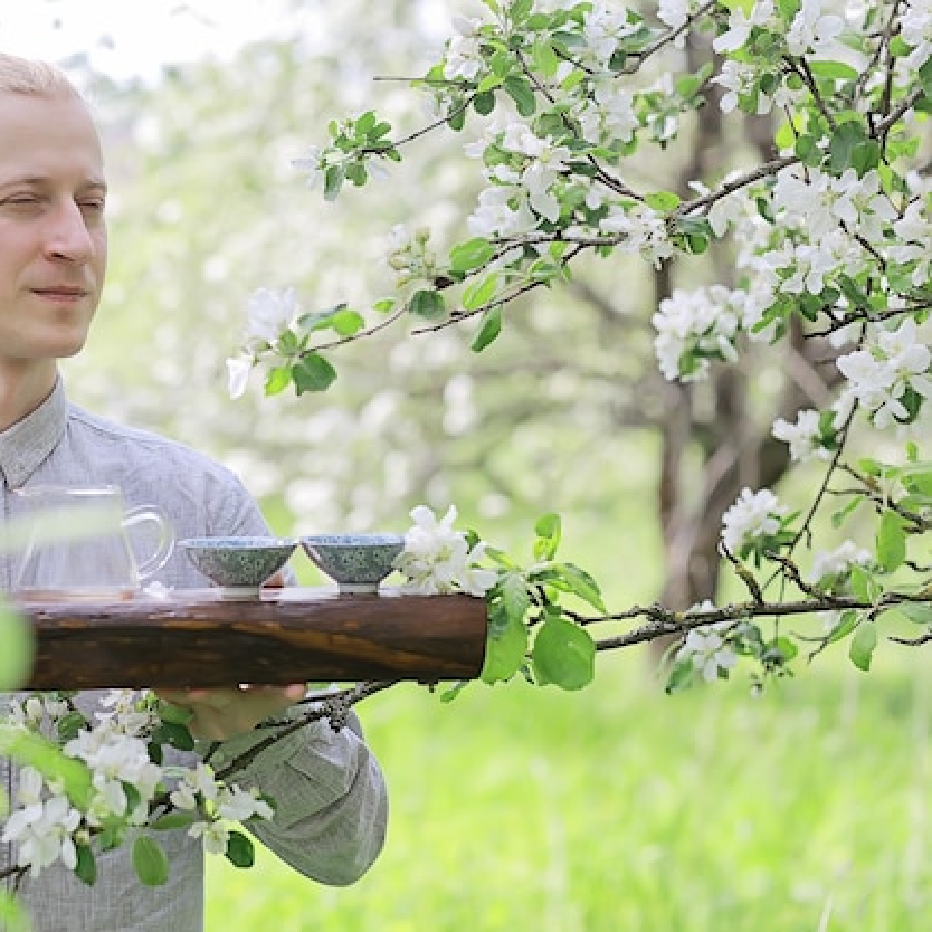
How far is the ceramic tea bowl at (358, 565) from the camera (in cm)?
197.7
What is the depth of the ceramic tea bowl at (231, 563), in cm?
198.2
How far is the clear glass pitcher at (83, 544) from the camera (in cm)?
202.8
